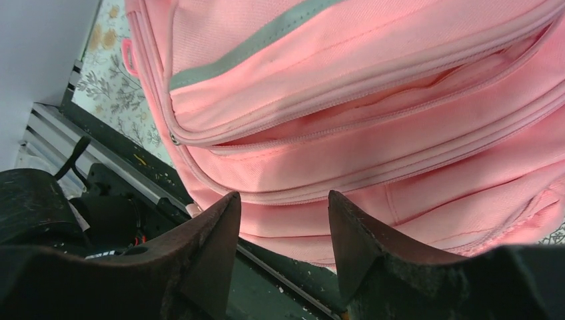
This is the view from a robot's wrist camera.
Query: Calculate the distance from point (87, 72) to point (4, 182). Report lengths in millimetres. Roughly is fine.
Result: 239
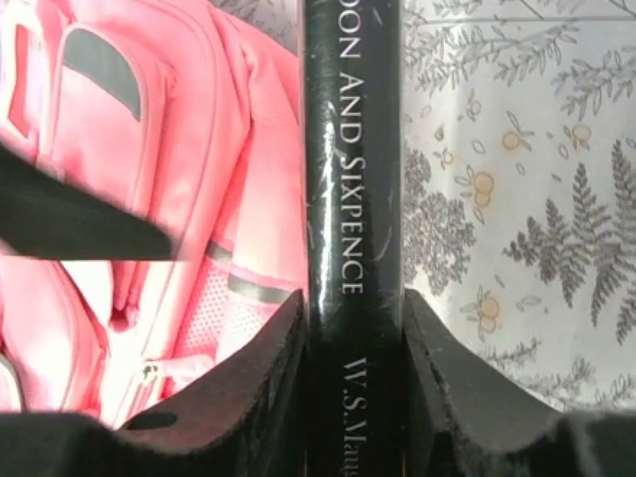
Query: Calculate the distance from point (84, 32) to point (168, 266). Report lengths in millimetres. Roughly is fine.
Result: 149
